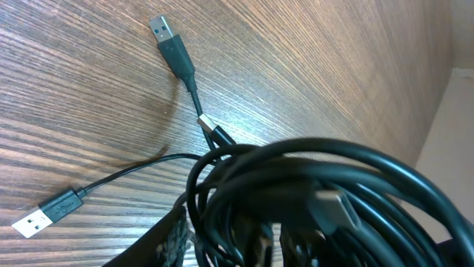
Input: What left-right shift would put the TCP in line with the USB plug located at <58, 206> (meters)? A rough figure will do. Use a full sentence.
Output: To line the gripper up with the USB plug located at <58, 206>, it needs to move 0.10 m to the left.
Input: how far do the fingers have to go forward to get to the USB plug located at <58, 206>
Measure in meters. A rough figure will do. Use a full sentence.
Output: Along where the gripper points, the separation between its tips and the USB plug located at <58, 206> is 0.03 m.
